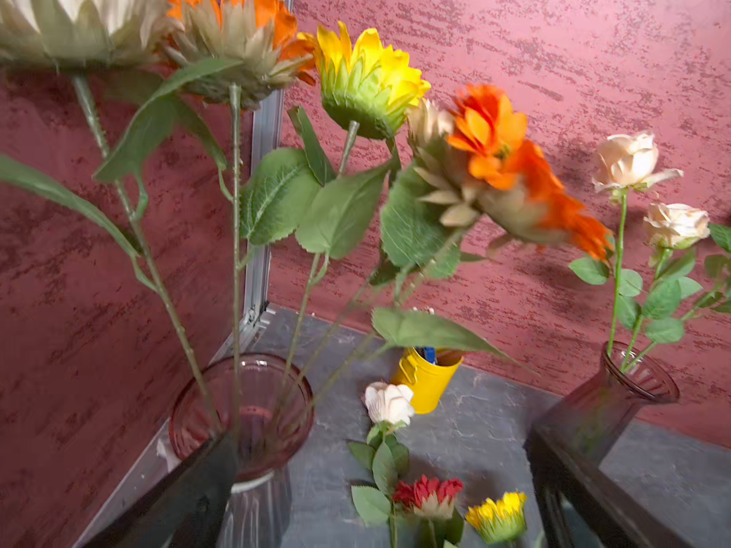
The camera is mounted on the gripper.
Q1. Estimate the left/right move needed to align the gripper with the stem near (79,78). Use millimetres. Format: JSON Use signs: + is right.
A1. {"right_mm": -150}

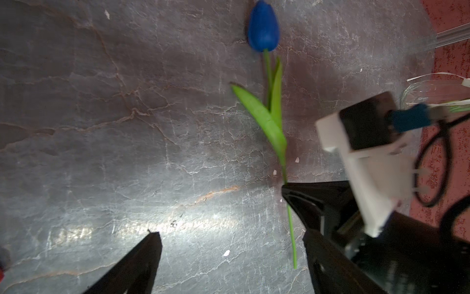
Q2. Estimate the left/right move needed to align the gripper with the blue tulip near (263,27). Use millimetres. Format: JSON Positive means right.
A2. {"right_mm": 33}

